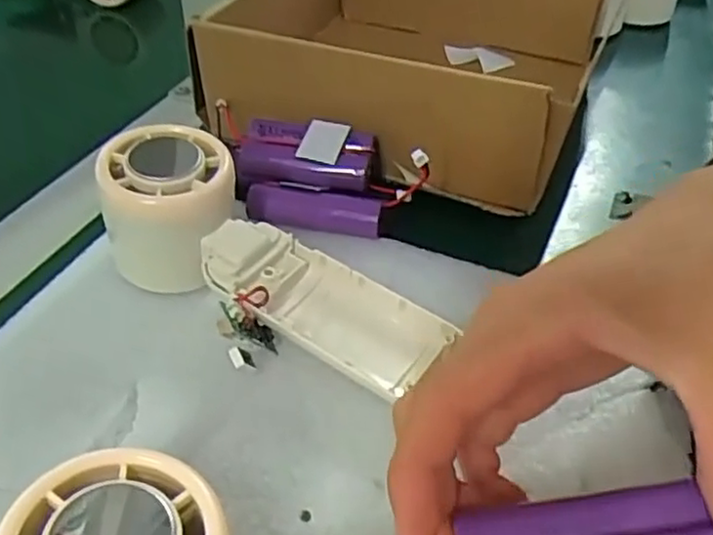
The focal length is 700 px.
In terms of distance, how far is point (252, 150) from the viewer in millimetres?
358

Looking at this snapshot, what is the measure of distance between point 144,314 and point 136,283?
1.7 cm

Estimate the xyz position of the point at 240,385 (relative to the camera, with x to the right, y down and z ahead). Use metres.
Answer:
(-0.045, 0.046, 0.272)

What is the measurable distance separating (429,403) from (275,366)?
113 mm

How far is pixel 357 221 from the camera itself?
334 millimetres

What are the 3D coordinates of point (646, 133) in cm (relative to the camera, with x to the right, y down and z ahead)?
(18.5, -8.6, 44.8)

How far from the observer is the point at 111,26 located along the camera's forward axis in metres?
0.590

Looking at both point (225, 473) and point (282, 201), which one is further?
point (282, 201)

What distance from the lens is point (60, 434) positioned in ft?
0.833

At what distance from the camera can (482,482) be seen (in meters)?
0.220

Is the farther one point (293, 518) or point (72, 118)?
point (72, 118)

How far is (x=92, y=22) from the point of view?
1.986 feet

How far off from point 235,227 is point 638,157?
0.260 meters

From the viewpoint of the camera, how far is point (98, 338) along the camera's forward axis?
0.287m

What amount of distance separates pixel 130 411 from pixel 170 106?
9.96 inches

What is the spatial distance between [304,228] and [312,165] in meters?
0.033

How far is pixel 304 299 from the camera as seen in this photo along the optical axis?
0.974 ft

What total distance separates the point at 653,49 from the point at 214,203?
1.390 feet

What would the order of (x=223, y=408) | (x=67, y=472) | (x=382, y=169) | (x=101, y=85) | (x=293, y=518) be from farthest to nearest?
1. (x=101, y=85)
2. (x=382, y=169)
3. (x=223, y=408)
4. (x=293, y=518)
5. (x=67, y=472)

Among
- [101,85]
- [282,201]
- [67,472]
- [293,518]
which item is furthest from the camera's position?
[101,85]

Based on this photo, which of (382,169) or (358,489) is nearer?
(358,489)

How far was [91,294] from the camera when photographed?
0.301m

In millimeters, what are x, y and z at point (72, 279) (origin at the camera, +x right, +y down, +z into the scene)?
(-124, 5, 306)
